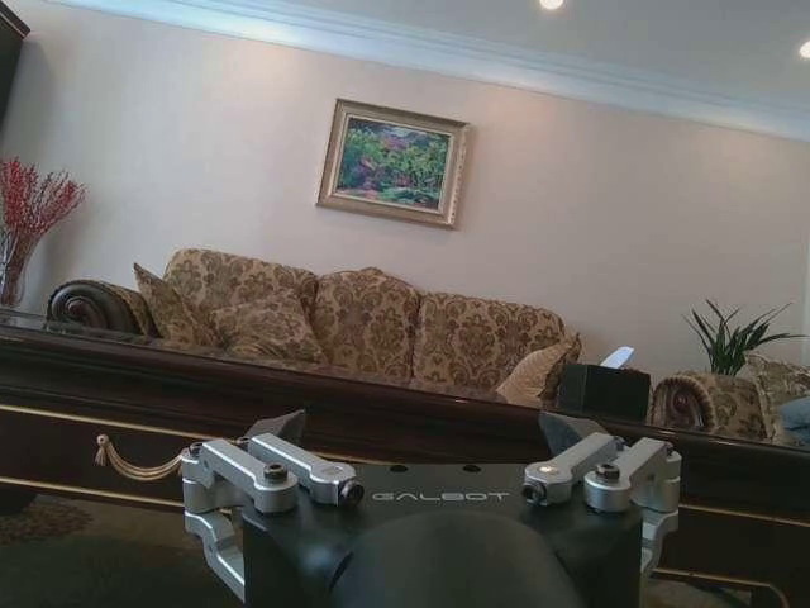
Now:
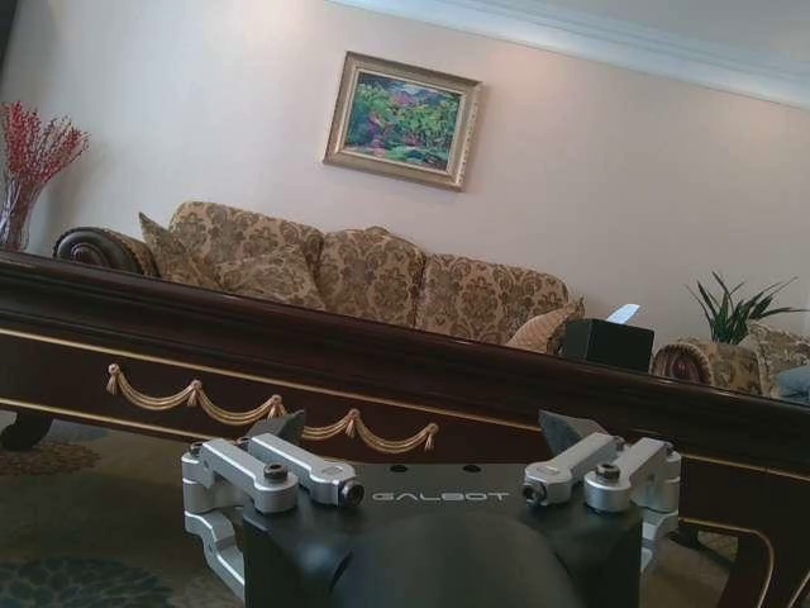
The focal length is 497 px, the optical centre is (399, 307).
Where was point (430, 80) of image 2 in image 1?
[419, 123]
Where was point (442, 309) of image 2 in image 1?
[439, 348]
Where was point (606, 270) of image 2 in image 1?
[601, 302]
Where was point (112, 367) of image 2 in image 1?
[100, 438]
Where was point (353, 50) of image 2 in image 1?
[343, 97]
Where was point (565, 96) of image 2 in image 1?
[551, 134]
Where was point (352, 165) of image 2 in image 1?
[345, 207]
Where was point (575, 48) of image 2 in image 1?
[558, 88]
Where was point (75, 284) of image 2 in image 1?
[63, 356]
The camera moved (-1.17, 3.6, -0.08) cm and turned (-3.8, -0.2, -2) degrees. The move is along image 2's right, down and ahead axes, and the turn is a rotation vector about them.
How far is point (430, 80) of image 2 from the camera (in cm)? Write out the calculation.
Match in image 1: (419, 123)
Lens distortion: small
Without the rotation = (419, 123) rotated by (3.8, 0.2, 2) degrees = (428, 85)
Parallax in y = 85 - 80 = 5 px, too small to triangulate
Depth: about 287.1 cm
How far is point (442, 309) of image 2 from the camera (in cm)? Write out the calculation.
Match in image 1: (439, 348)
Lens distortion: small
Without the rotation = (439, 348) rotated by (3.8, 0.2, 2) degrees = (440, 316)
Parallax in y = 316 - 309 = 7 px, too small to triangulate
Depth: about 248.4 cm
